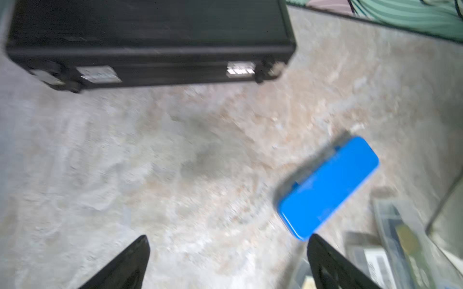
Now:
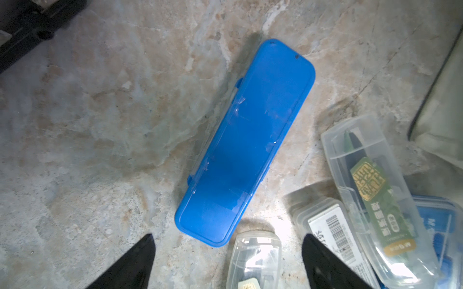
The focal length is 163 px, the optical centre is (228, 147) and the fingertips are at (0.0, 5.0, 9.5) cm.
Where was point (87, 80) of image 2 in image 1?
[256, 106]
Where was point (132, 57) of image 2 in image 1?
[283, 109]
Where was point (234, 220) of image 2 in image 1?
[314, 228]
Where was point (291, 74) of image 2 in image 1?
[366, 158]
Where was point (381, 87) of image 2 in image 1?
[410, 191]
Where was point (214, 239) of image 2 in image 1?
[299, 232]
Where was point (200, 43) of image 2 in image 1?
[318, 120]
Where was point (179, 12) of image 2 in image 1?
[312, 103]
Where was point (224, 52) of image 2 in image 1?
[329, 130]
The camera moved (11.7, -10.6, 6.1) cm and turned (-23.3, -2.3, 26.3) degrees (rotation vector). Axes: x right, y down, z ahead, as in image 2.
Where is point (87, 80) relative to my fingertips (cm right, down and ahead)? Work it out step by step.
Match in image 1: (256, 106)
Lens distortion: small
Corrected for the turn = (256, 106) rotated by (23.3, 2.3, -26.3) degrees = (226, 11)
Parallax in x = 226 - 87 = 139 px
Pixels from centre = 226 - 228 = -2 px
Depth = (focal length * move right - pixels from centre * move ahead) / parallax = (163 * 11.7 - (-2) * 6.1) / 139 = (1907.1 - (-12.2)) / 139 = 1919.3 / 139 = 13.8 cm
Right of the camera ~ -12.0 cm
Down from the camera ~ -5.3 cm
Offset = (right, down, depth) - fingertips = (-12.0, -5.3, 13.8) - (0.0, 5.0, 9.5) = (-12.0, -10.3, 4.3) cm
Would the fingertips close on that exact spot? no
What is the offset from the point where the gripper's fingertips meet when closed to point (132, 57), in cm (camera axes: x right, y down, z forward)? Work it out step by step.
Match in image 1: (283, 109)
Lens distortion: small
Corrected for the turn = (283, 109) rotated by (23.3, 2.3, -26.3) degrees = (259, -3)
Parallax in x = 259 - 132 = 127 px
Pixels from centre = 259 - 228 = 31 px
Depth = (focal length * move right - pixels from centre * move ahead) / parallax = (163 * 11.7 - 31 * 6.1) / 127 = (1907.1 - 189.1) / 127 = 1718 / 127 = 13.5 cm
Right of the camera ~ -8.0 cm
Down from the camera ~ -7.0 cm
Offset = (right, down, depth) - fingertips = (-8.0, -7.0, 13.5) - (0.0, 5.0, 9.5) = (-8.0, -12.0, 4.0) cm
Would the fingertips close on that exact spot? no
